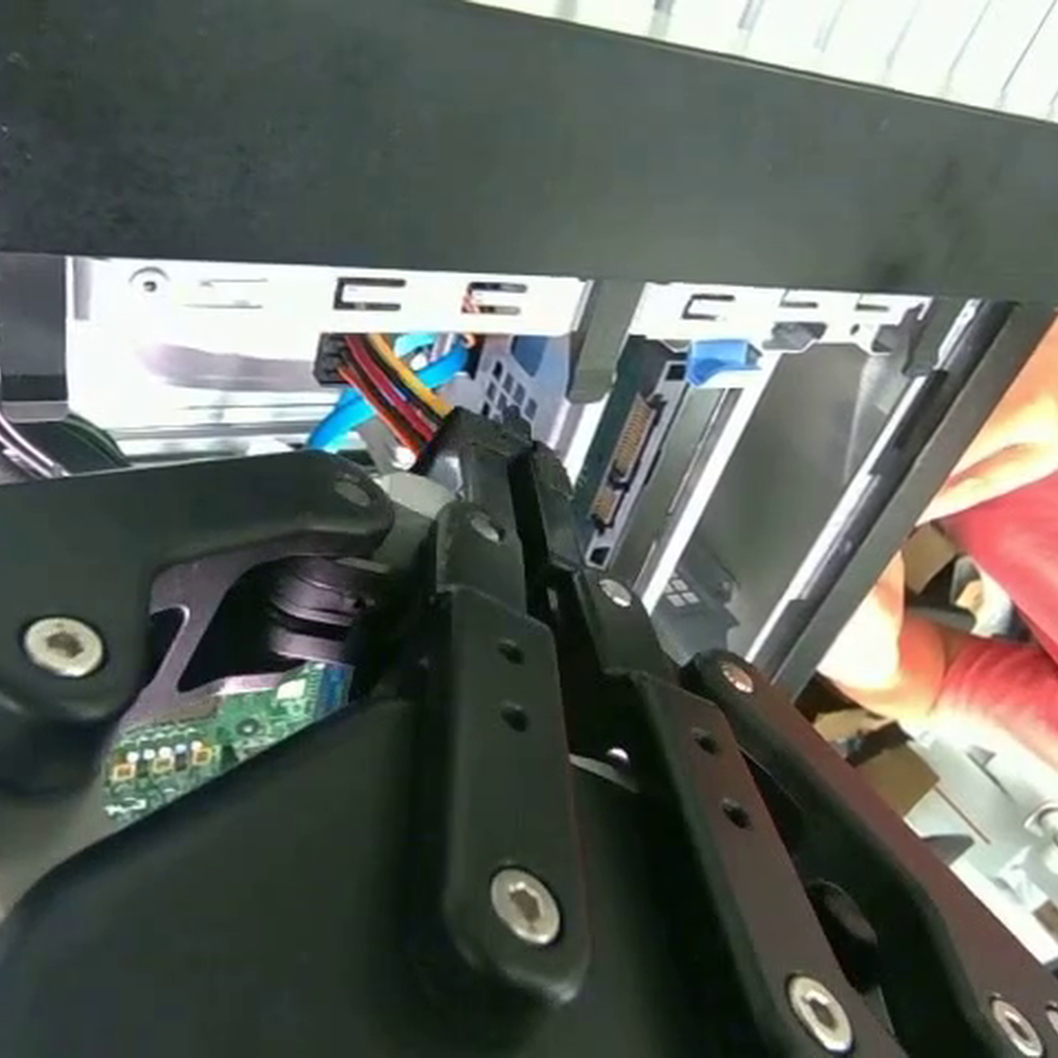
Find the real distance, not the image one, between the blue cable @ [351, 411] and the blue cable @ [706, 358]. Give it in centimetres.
12.1cm.
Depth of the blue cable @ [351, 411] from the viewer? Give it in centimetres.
27.8cm.
